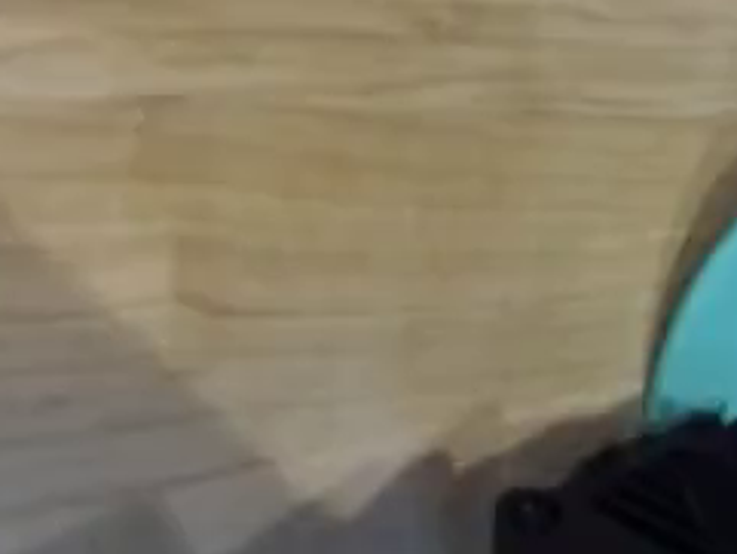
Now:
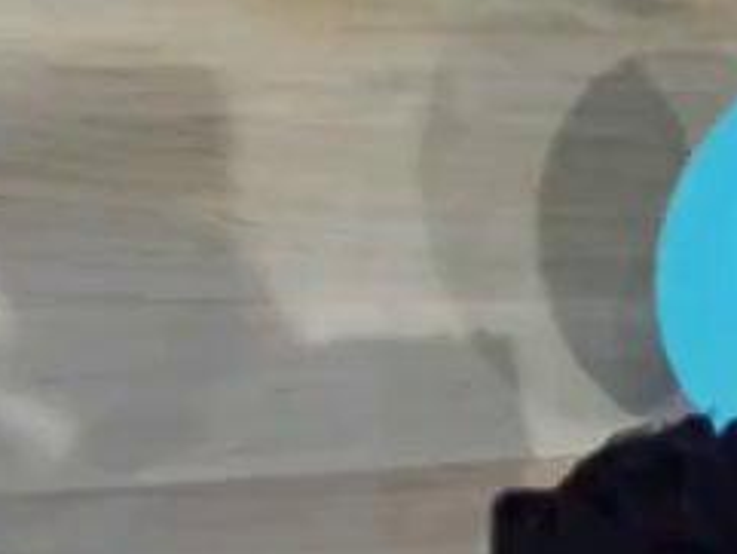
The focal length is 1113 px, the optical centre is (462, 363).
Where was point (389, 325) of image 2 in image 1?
[454, 462]
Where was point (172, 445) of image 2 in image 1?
out of view
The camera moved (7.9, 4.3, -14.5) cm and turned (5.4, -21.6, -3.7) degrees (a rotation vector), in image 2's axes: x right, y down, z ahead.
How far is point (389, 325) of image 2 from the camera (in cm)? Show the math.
In image 1: (454, 462)
Lens distortion: small
With the camera's turn undone = (454, 462) rotated by (-5.4, 21.6, 3.7) degrees = (886, 595)
Disparity in x = 886 − 389 = 497 px
Pixels from centre = 886 − 462 = 424 px
Depth = (focal length × move right − pixels from centre × move ahead) / disparity = (1113 × 7.9 − 424 × (-14.5)) / 497 = (8792.7 − (-6148)) / 497 = 14940.7 / 497 = 30.1 cm
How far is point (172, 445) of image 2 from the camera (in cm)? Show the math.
In image 1: out of view, so can't triangulate
Depth ≈ 28.3 cm
